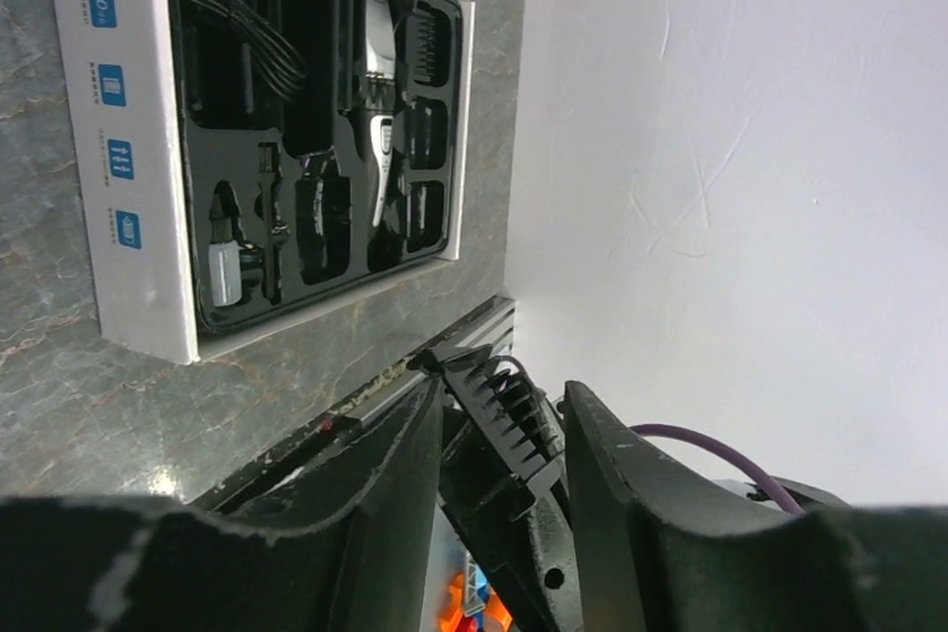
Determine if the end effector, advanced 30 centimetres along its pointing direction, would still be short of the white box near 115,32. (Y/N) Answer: N
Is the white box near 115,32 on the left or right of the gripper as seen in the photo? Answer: Left
